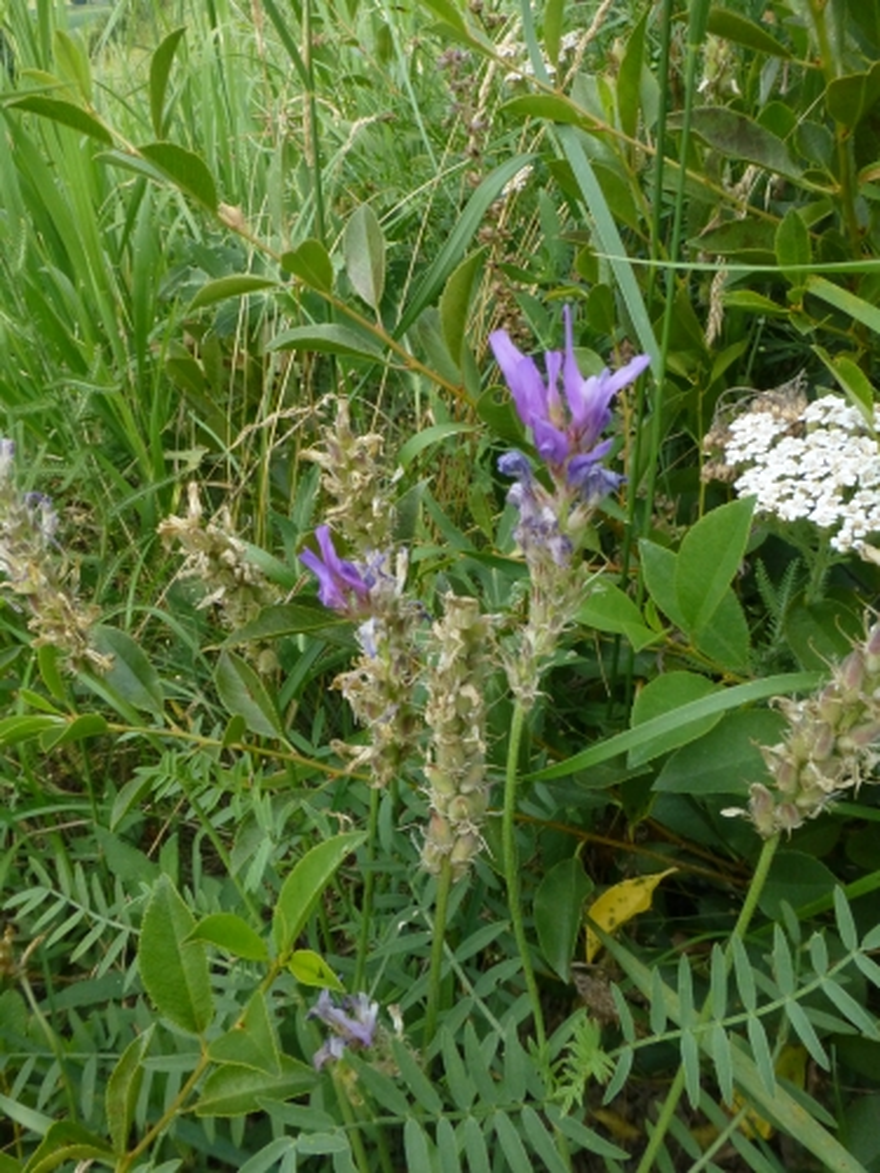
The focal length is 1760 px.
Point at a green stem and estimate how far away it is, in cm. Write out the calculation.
Location: (515, 869)
Edge pixels: (517, 702), (543, 1049)
Size in pixels = √((543 − 517)² + (1049 − 702)²) = 348 px
Real size ≈ 4.8 cm
Depth = focal length × real size / size in pixels = 1760 × 4.8 / 348 = 24.3 cm
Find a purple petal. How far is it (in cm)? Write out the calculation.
Location: (519, 378)
Edge pixels: (496, 331), (540, 418)
Size in pixels = √((540 − 496)² + (418 − 331)²) = 97 px
Real size ≈ 1.2 cm
Depth = focal length × real size / size in pixels = 1760 × 1.2 / 97 = 21.8 cm
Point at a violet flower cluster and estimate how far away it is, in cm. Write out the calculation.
Location: (571, 486)
Edge pixels: (533, 702), (566, 308)
Size in pixels = √((566 − 533)² + (702 − 308)²) = 395 px
Real size ≈ 5.0 cm
Depth = focal length × real size / size in pixels = 1760 × 5.0 / 395 = 22.3 cm
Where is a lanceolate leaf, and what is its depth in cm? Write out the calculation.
Location: (174, 963)
Edge pixels: (158, 880), (191, 1033)
Size in pixels = √((191 − 158)² + (1033 − 880)²) = 157 px
Real size ≈ 2.1 cm
Depth = focal length × real size / size in pixels = 1760 × 2.1 / 157 = 23.5 cm
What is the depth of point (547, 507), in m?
0.22
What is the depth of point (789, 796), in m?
0.24
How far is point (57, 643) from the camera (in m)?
0.27
